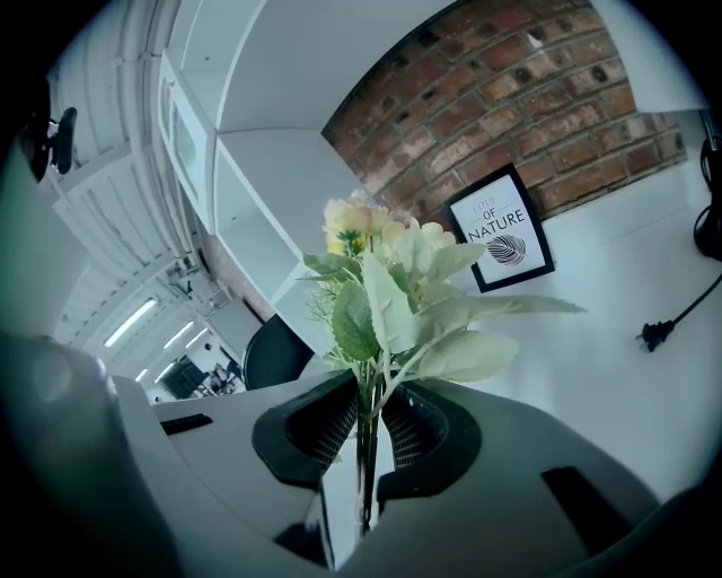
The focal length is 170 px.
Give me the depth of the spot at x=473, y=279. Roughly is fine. Approximately 0.33 m.
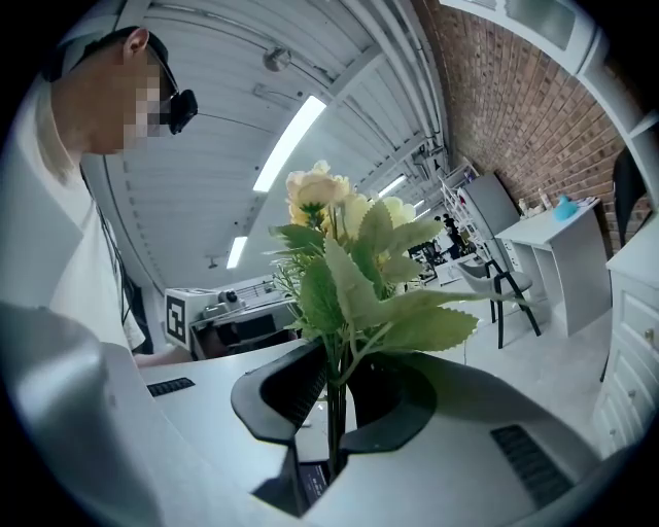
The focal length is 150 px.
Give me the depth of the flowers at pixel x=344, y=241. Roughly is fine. Approximately 0.11 m.
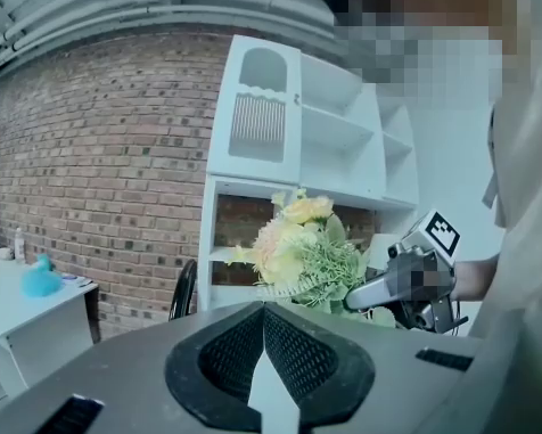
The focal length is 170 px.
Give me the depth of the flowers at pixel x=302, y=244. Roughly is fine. Approximately 0.19 m.
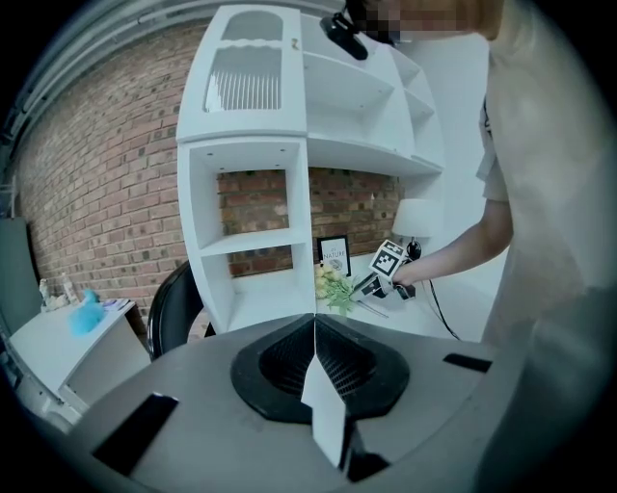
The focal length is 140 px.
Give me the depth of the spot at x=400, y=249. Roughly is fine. Approximately 0.35 m.
